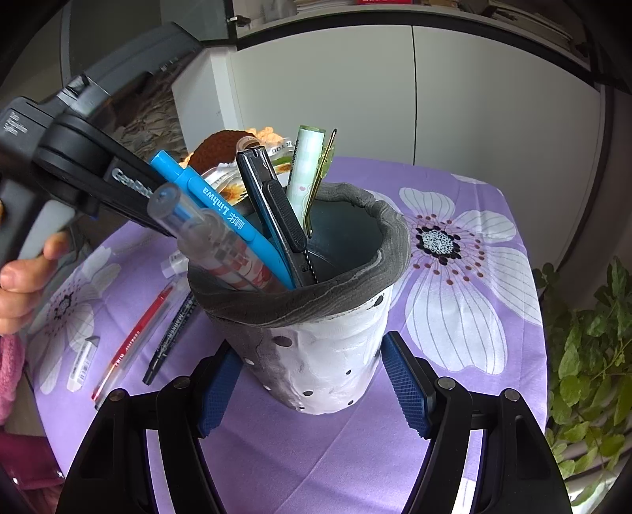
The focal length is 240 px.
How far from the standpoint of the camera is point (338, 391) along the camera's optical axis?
0.099 meters

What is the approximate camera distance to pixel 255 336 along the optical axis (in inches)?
2.83

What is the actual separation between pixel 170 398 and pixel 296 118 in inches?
27.22

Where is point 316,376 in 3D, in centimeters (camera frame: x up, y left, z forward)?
(-3.9, -0.1, 8.5)

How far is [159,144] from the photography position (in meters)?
0.901

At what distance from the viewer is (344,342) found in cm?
7.5

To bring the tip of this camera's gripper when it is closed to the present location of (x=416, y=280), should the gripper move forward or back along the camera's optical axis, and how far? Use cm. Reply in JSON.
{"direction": "forward", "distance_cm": 5.3}

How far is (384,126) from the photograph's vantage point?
0.503 m

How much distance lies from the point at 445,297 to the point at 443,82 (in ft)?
1.680

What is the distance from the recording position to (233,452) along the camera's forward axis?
10.1cm

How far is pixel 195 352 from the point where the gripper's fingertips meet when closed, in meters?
0.091

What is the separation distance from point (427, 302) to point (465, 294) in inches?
1.40

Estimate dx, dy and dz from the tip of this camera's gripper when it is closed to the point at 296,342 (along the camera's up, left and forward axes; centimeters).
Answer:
(1.5, 0.6, -5.9)

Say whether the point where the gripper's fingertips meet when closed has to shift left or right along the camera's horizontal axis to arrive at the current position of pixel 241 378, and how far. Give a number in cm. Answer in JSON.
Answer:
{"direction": "left", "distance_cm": 4.6}

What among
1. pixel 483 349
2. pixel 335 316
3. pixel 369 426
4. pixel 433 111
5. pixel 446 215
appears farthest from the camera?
pixel 433 111

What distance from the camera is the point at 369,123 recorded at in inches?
20.22

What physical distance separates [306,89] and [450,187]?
46.0 centimetres

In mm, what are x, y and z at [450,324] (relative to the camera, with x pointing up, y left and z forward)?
(-38, -95, 148)

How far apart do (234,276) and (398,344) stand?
74 mm

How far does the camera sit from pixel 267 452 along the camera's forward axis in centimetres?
10.2

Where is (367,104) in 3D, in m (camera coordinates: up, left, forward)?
(0.400, -0.129, 0.479)

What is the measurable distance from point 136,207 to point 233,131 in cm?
35.2

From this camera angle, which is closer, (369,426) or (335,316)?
(335,316)

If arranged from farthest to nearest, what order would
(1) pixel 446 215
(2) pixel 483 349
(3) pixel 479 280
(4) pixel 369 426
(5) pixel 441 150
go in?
1. (5) pixel 441 150
2. (1) pixel 446 215
3. (3) pixel 479 280
4. (2) pixel 483 349
5. (4) pixel 369 426

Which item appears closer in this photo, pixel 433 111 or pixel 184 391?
pixel 184 391

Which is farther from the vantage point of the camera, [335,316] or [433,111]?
[433,111]

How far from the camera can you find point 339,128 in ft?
1.817
